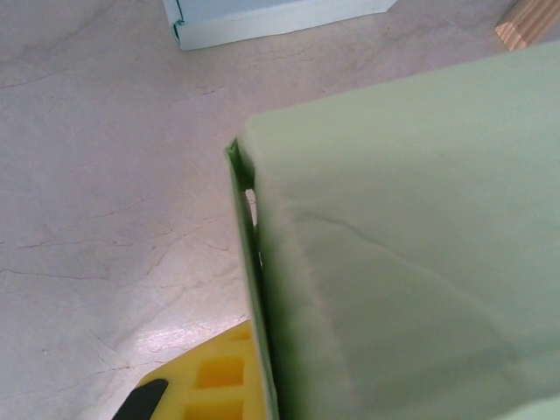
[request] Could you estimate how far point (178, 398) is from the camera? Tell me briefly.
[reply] The distance between the lens and point (178, 398) is 57 mm.
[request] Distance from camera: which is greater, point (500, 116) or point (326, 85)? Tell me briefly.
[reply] Given point (500, 116) and point (326, 85), the farther one from the lens is point (326, 85).
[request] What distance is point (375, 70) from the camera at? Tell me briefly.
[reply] From where the picture was taken, point (375, 70) is about 250 mm away.
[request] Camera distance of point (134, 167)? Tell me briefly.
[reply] Point (134, 167) sits 225 mm from the camera.
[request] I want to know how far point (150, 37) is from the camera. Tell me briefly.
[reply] In this image, the depth of point (150, 37) is roughly 216 mm.
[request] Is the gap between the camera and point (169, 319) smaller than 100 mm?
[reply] no
